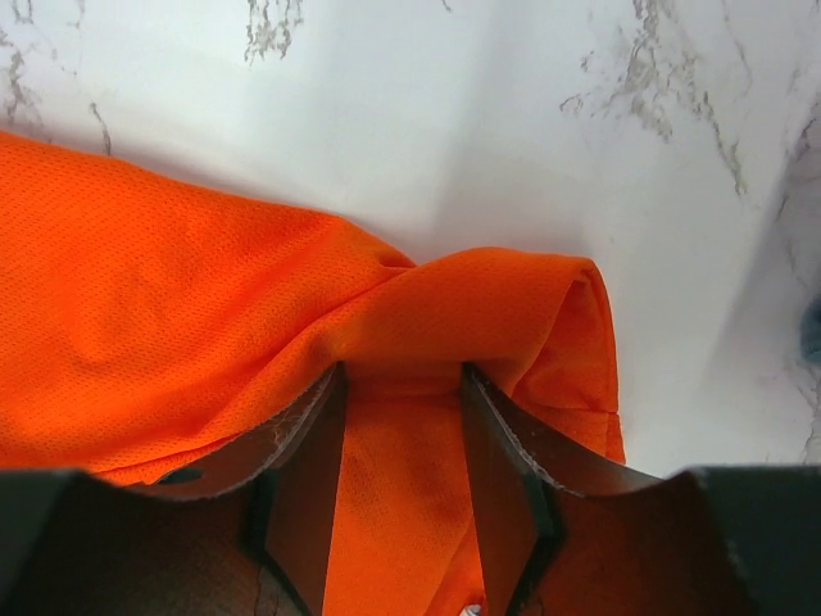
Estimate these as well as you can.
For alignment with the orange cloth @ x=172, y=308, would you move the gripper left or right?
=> Left.
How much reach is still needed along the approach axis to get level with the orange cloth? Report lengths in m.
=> 0.013 meters.
